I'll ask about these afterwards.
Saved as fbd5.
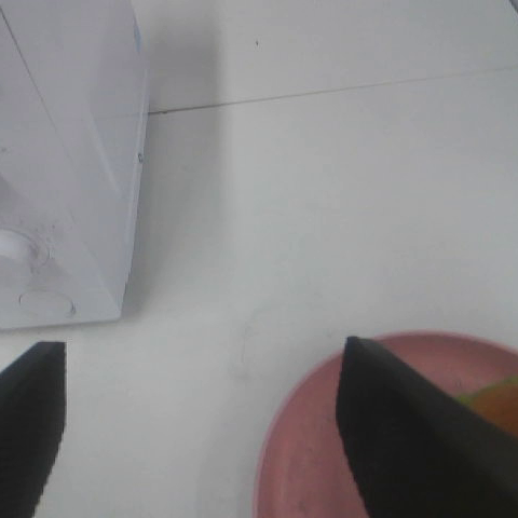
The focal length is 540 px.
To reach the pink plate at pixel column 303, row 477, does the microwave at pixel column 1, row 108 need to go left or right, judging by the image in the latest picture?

right

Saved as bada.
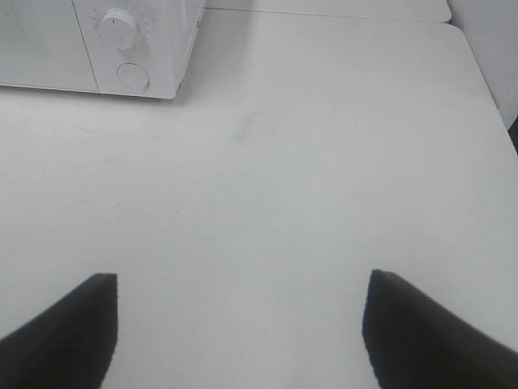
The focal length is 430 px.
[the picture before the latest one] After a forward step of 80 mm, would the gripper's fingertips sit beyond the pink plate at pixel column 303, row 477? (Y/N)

N

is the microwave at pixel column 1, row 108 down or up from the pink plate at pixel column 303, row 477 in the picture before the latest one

up

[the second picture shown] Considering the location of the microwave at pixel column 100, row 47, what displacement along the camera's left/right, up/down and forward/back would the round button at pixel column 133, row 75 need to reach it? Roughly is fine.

left: 29 mm / up: 24 mm / back: 25 mm

